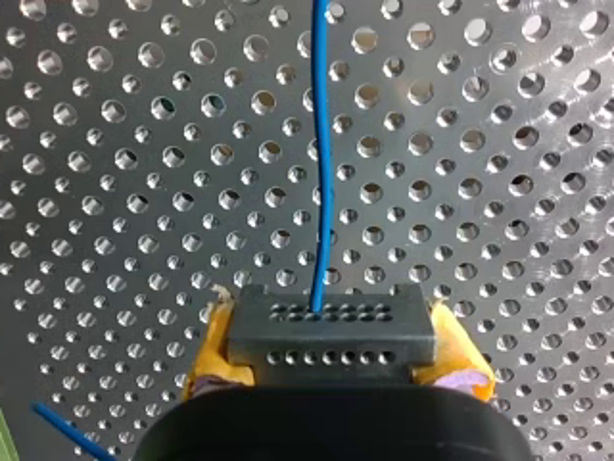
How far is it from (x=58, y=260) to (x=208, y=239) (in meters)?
0.072

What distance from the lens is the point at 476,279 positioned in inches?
10.05

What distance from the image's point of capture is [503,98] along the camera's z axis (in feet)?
0.714

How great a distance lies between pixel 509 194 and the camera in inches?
9.26

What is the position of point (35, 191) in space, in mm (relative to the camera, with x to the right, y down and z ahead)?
(-116, -17, 252)

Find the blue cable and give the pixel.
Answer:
(323,173)

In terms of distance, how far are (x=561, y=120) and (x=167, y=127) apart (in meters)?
0.153

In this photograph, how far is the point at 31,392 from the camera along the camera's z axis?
1.016ft

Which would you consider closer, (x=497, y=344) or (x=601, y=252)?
(x=601, y=252)

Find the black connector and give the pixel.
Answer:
(329,333)

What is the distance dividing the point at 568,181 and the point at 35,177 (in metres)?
0.223

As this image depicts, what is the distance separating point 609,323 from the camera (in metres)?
0.261

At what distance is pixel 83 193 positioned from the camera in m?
0.250

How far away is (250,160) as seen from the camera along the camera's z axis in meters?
0.237

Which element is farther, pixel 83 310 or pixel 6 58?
pixel 83 310

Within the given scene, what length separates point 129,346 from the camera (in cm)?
28.9

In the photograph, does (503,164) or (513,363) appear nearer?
(503,164)

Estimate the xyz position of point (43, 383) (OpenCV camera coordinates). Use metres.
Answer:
(-0.138, 0.080, 0.306)

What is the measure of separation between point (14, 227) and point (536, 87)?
0.226 m
